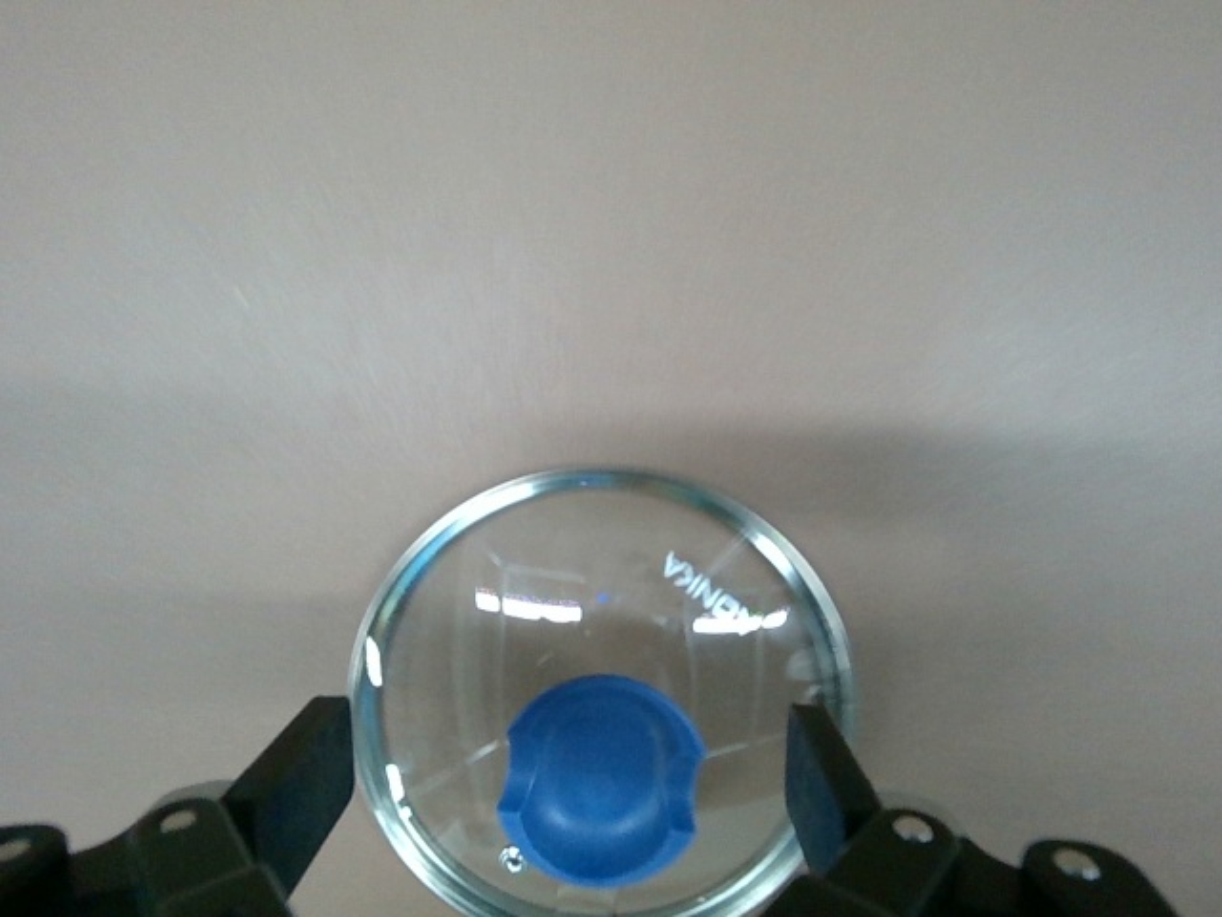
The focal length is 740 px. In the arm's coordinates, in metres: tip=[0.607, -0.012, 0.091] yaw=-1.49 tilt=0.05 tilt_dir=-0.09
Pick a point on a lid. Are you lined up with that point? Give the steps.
Lid: at (583, 660)
Going straight down, the gripper lands at: (576, 704)
Gap right in the image ≈ -0.001 m
Gap up in the image ≈ -0.008 m, ignoring height (the point only appears above the landing spot because of the viewpoint)
Image right, in the arm's axes = (cos(yaw), sin(yaw)) = (cos(-1.49), sin(-1.49)) = (0.081, -0.997)
Image up, in the arm's axes = (-sin(yaw), cos(yaw)) = (0.997, 0.081)
Move = gap right × image right + gap up × image up = -0.001 × (0.081, -0.997) + (-0.008) × (0.997, 0.081) = (-0.008, 0.000) m
New position = tip + move = (0.607, -0.012) + (-0.008, 0.000) = (0.599, -0.012) m
Distance to move = √((-0.008)² + 0.000²) = 0.008 m
Lined up (within 0.02 m)? 0.008 < 0.02, so yes
